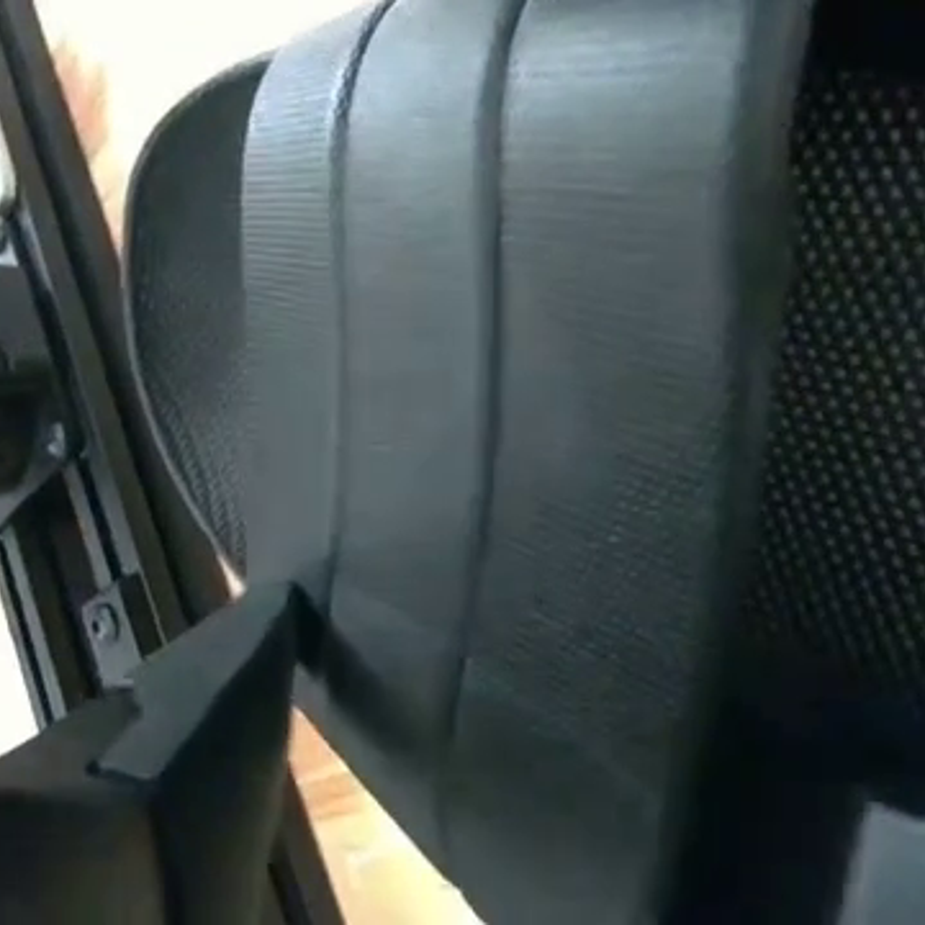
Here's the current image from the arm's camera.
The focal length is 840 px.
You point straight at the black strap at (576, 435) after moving seven millimetres to the right and thirty-four millimetres up.
